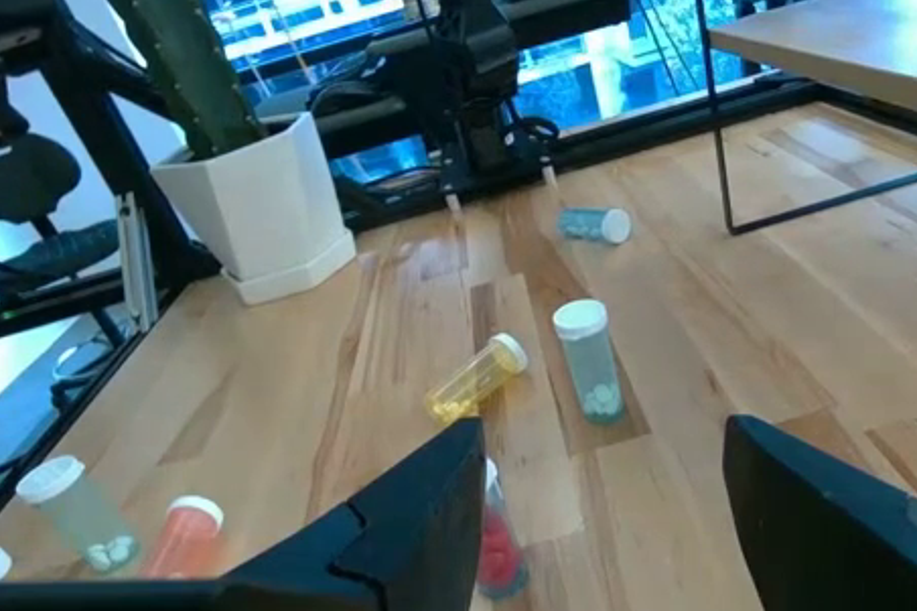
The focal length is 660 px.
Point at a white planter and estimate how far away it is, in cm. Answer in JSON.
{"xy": [252, 197], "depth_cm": 55.5}
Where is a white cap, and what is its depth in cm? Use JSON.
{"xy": [59, 471], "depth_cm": 31.9}
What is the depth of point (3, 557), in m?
0.348
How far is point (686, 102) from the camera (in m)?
0.770
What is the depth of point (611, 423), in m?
0.340
